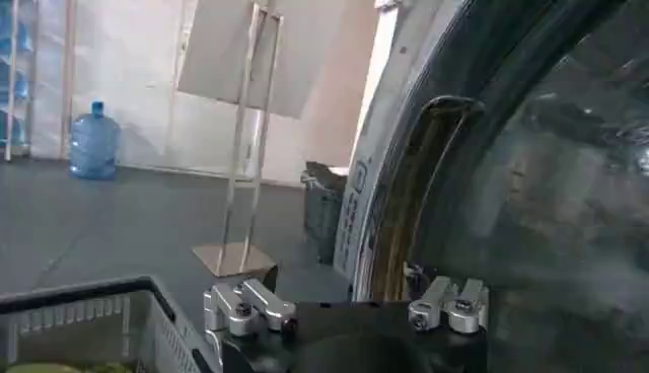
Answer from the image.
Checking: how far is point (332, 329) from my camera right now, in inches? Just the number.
5.1
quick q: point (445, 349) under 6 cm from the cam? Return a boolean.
False
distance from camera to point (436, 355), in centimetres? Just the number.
11.6
